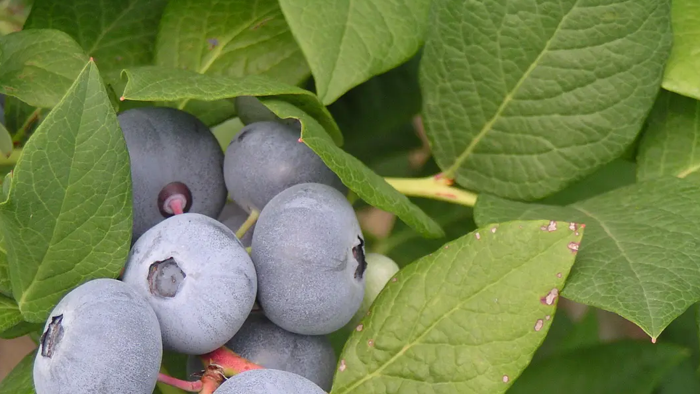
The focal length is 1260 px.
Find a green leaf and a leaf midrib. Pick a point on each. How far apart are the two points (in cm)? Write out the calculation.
Green leaf: at (70, 198), depth ~ 13.2 cm
Leaf midrib: at (425, 333), depth ~ 14.3 cm
Gap across the image ~ 4.1 cm
Depth gap = 14.3 - 13.2 = 1.1 cm
Straight-line distance = sqrt(gap across the image**2 + depth gap**2) = sqrt(4.1**2 + 1.1**2) = 4.2 cm
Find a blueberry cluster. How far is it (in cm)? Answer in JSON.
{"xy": [200, 316], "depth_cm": 13.0}
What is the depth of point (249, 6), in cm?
16.2
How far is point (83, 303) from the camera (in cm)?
12.6
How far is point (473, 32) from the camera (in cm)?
15.2
